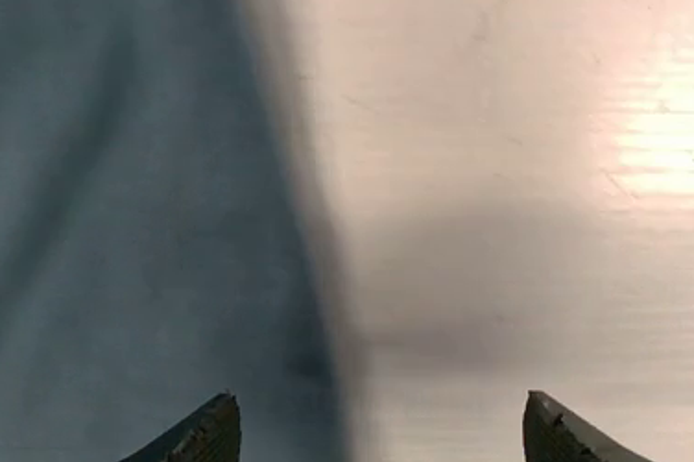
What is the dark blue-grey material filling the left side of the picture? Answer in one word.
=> Fabric
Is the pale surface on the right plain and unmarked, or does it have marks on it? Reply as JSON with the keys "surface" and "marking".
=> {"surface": "pale surface on the right", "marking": "faint scratches and fine lines"}
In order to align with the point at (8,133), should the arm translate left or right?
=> left
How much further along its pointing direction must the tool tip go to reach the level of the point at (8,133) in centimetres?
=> 4.6
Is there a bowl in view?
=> No, there isn't.
